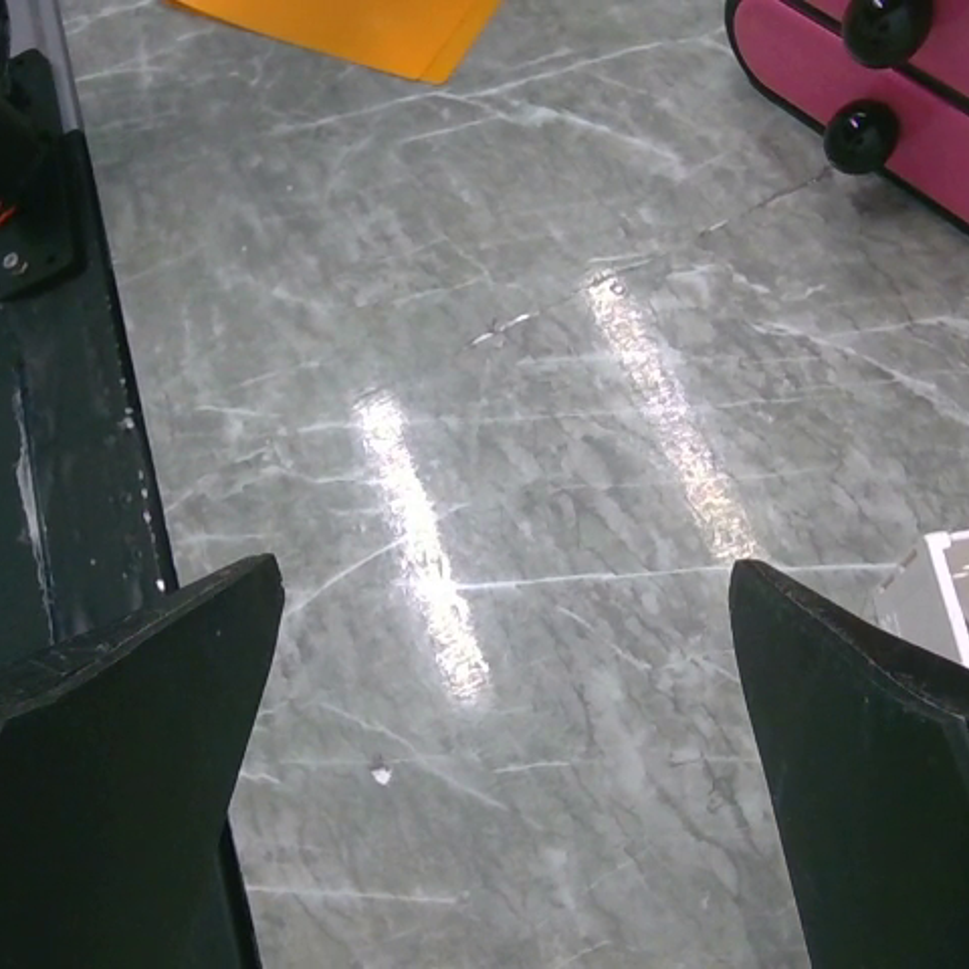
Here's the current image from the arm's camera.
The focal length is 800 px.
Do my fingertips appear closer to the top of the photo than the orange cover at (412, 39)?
no
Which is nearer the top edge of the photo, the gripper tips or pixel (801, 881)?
the gripper tips
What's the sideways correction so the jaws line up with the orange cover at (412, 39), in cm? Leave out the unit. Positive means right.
-6.6
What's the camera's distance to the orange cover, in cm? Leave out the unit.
46.7
